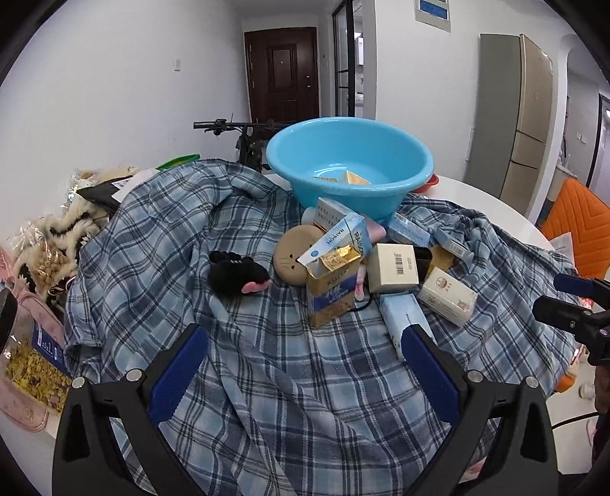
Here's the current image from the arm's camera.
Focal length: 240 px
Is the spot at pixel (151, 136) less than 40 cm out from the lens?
no
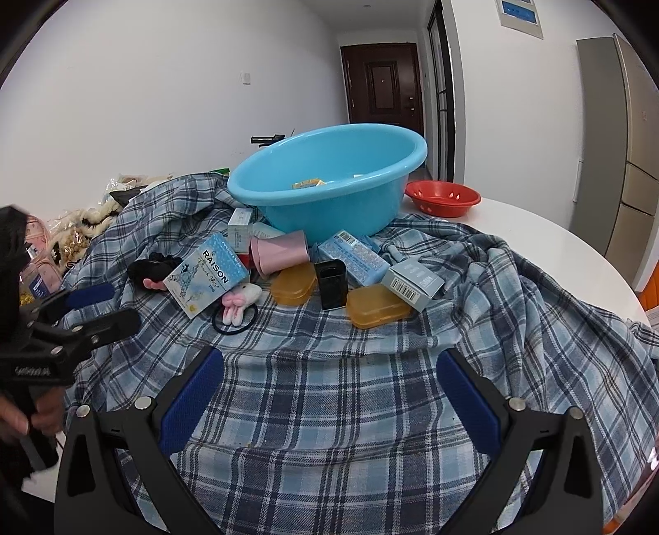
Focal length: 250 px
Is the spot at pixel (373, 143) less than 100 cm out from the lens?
yes
